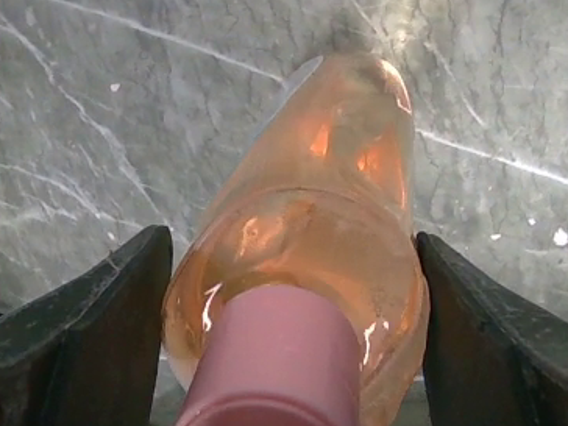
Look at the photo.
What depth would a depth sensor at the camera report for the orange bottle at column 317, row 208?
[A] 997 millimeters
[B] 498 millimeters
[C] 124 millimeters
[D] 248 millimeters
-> C
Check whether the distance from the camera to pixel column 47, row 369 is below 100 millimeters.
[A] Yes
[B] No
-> A
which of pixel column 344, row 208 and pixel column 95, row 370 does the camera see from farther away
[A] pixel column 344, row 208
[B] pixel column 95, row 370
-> A
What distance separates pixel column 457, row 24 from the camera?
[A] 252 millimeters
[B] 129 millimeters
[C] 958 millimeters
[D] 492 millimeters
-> A
